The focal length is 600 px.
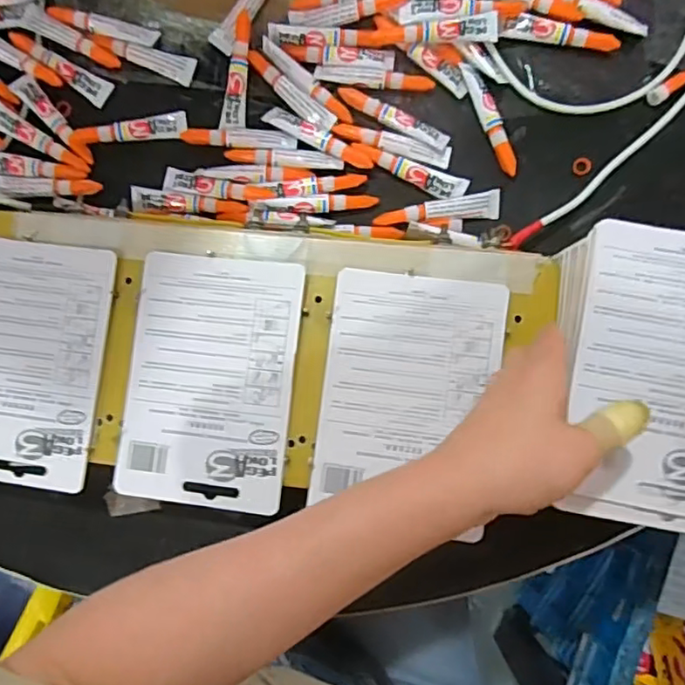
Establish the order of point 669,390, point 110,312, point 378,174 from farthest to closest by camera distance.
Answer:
point 378,174, point 110,312, point 669,390

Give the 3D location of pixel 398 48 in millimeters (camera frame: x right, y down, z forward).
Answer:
(40, -217, 454)

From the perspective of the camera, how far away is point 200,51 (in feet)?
1.523

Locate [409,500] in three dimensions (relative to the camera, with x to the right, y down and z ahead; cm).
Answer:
(2.9, 6.9, 26.3)

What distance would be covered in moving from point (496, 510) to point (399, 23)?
35.5cm

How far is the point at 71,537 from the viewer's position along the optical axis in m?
0.437

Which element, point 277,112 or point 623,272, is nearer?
point 623,272

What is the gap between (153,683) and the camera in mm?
246

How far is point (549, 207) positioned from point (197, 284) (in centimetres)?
25.4

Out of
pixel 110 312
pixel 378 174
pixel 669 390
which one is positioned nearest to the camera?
pixel 669 390

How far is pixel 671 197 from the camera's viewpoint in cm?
44.5

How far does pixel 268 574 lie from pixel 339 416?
0.486 ft

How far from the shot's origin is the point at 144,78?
1.498ft

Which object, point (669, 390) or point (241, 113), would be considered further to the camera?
point (241, 113)

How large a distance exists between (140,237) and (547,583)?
0.930 meters

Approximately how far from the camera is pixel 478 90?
44.4 cm

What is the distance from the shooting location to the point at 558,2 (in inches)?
17.68

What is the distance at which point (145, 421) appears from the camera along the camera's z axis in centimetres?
39.2

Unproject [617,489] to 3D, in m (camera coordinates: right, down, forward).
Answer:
(0.160, 0.086, 0.359)

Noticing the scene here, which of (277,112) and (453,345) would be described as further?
(277,112)

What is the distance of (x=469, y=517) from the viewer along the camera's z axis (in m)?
0.268

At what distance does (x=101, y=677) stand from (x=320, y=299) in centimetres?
24.8

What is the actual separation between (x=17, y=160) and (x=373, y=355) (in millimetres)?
310
